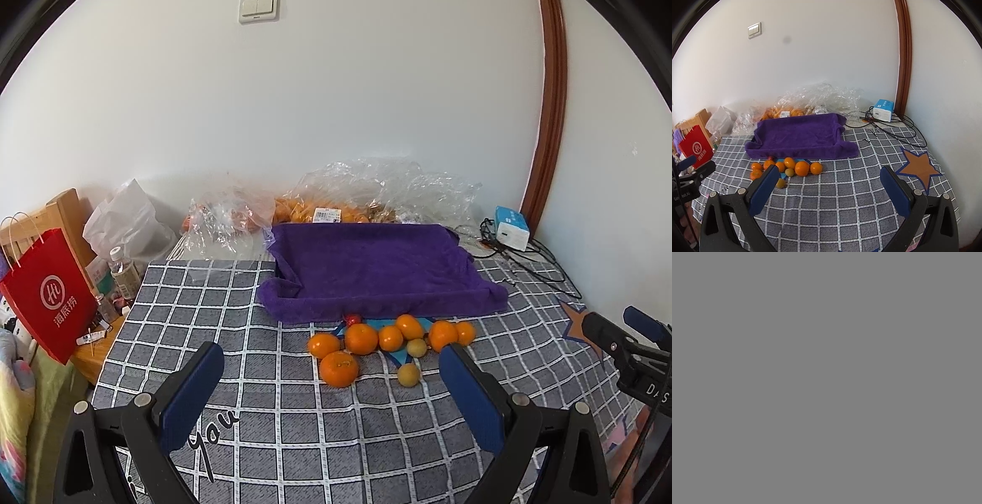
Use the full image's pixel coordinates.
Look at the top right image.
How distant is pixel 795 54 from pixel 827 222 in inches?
26.42

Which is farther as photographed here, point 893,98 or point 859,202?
point 893,98

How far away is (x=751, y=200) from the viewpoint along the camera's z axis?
0.06 m

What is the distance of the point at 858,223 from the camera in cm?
19.2

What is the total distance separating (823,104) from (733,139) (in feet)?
1.55

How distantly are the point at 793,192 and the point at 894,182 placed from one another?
0.837 ft

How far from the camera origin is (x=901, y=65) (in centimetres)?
48.9

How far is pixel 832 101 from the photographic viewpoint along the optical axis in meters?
0.56

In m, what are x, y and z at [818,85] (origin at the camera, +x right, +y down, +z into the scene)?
(-0.053, -0.236, 0.568)

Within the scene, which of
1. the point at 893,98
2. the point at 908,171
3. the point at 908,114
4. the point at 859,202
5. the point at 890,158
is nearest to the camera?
the point at 859,202

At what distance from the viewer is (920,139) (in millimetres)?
408

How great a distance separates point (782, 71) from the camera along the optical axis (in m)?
0.54

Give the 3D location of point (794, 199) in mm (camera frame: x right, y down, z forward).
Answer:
(-82, 162, 245)

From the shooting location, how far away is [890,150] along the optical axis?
358 mm

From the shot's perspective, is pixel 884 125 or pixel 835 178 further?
pixel 884 125

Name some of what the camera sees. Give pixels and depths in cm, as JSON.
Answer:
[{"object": "blue-white box", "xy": [883, 110], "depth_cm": 49.3}, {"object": "purple towel-lined tray", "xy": [800, 135], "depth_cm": 44.5}]

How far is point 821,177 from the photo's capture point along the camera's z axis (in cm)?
30.2

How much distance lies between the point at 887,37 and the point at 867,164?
2.089ft
